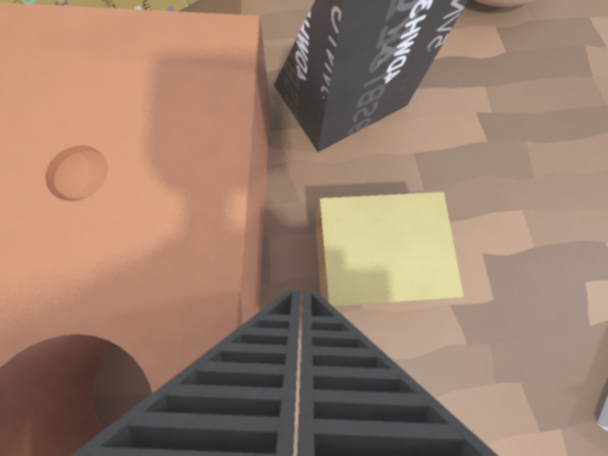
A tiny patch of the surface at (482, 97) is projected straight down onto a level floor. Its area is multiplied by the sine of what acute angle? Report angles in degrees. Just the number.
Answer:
90
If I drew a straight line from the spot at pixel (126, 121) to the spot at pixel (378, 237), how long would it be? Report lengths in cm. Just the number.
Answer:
10.4
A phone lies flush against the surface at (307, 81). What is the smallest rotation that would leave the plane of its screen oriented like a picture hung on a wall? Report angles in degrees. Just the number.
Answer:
0
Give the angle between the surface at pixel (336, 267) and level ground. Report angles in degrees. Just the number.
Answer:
0
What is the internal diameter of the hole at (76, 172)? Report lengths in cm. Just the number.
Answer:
2.0
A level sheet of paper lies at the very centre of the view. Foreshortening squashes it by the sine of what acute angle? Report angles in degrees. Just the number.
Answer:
76
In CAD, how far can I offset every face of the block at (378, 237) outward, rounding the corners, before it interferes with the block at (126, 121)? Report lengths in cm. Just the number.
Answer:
2.7
